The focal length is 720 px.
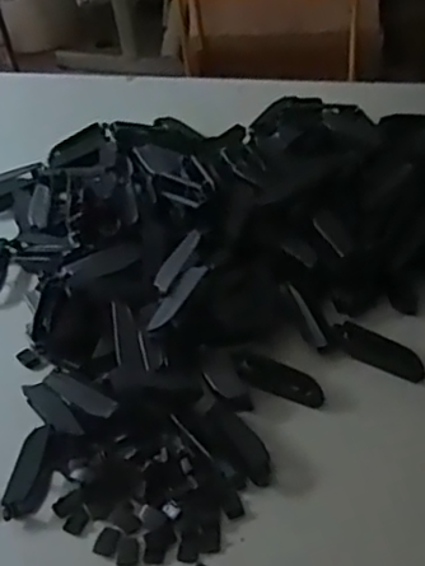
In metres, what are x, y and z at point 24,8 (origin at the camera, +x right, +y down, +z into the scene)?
(-0.521, -0.747, 2.209)

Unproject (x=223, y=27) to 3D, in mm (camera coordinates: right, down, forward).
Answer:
(31, -617, 1925)

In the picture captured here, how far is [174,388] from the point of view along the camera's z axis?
0.519 m

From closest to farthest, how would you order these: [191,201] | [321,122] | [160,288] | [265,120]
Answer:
[160,288]
[191,201]
[321,122]
[265,120]

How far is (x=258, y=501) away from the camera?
1.522 feet

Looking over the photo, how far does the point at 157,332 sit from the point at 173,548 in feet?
0.540

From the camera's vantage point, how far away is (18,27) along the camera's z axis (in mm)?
2213

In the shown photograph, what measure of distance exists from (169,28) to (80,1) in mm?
703

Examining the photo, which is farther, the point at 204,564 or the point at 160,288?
the point at 160,288

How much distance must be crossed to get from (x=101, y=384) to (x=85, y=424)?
0.101 feet

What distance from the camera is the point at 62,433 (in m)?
0.511

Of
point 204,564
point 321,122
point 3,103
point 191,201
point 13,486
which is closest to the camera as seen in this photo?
point 204,564

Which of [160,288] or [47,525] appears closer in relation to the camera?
[47,525]

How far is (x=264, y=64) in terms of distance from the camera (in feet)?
6.414

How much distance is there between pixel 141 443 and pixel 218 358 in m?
0.089

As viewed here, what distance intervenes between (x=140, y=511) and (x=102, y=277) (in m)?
0.199

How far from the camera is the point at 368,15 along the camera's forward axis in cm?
186.5

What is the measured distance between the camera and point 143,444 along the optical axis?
0.493 meters

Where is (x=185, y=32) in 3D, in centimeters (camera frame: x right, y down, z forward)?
(-6.6, -62.5, 199.3)

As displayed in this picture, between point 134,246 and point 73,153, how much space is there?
0.662 feet

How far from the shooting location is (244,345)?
549 mm

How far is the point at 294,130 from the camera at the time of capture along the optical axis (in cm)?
73.5

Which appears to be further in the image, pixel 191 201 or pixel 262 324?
pixel 191 201
